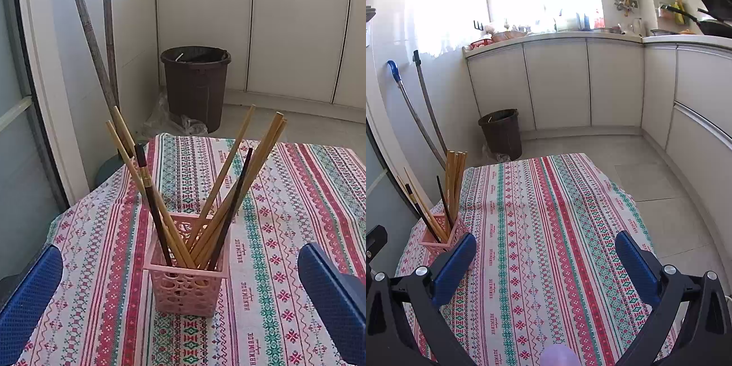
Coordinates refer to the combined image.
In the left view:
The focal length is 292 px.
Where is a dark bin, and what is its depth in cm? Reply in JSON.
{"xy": [195, 85], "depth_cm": 99.7}
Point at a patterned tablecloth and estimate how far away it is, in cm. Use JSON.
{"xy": [277, 283], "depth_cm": 34.3}
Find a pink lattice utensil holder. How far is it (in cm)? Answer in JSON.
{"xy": [185, 281], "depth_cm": 26.1}
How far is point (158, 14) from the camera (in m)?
1.13
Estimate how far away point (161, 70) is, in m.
1.28
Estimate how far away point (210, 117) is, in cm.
109.5
